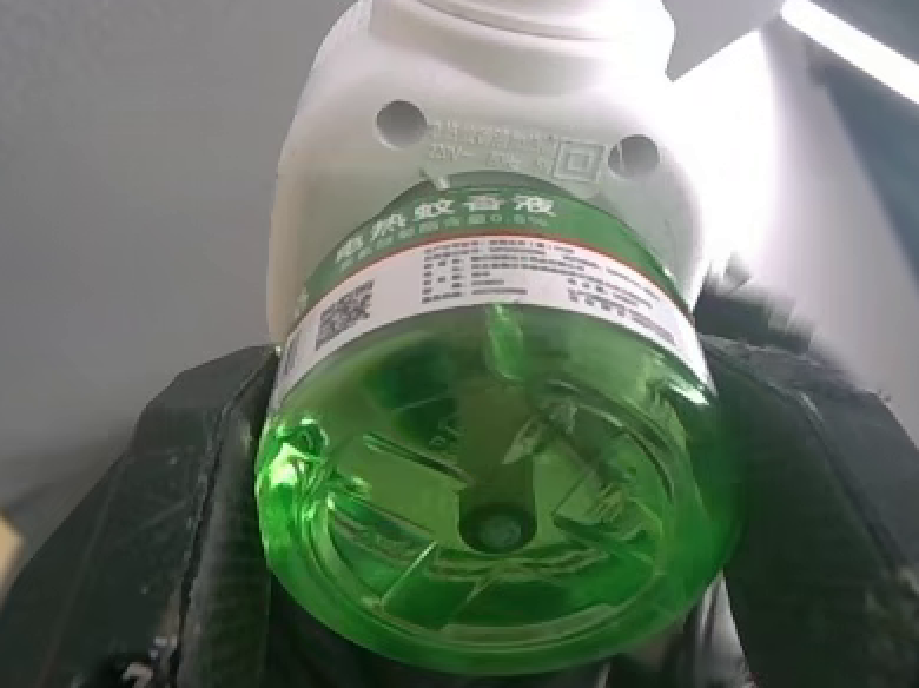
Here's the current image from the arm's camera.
(1) What's the actual width across the small green bottle (centimetres)?
Solution: 3.9 centimeters.
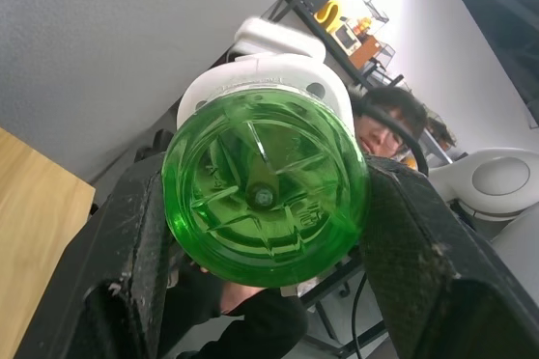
(2) What's the actual width across the green liquid bottle (centimetres)?
Solution: 4.4 centimeters.
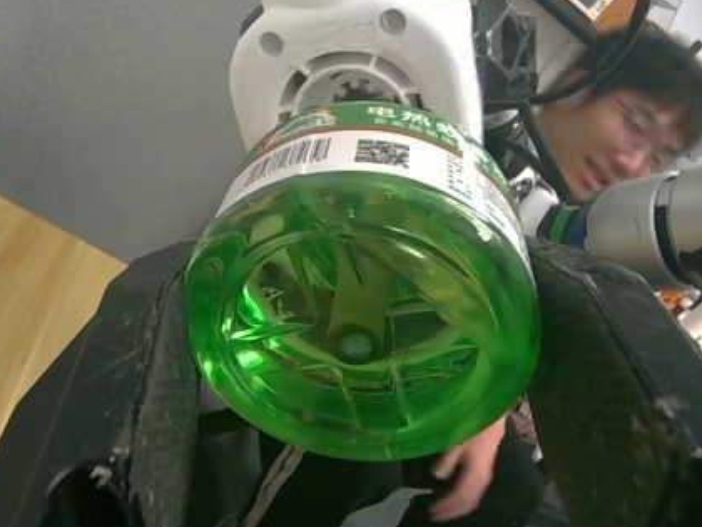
(3) What's the actual width across the green bottle at column 363, row 317 (centimetres)?
Solution: 4.4 centimeters.
